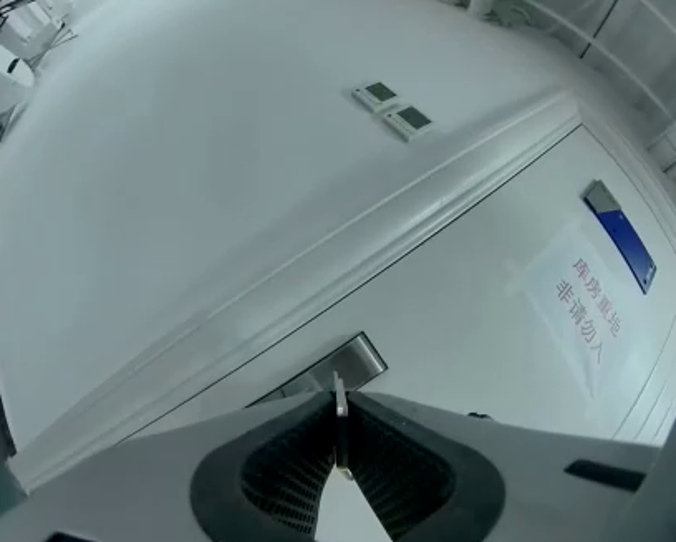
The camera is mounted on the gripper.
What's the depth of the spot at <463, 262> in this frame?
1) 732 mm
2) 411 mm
2) 411 mm
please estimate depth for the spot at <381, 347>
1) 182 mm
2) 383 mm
2) 383 mm
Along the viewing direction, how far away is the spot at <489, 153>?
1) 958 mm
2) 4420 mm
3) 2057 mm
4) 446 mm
4) 446 mm
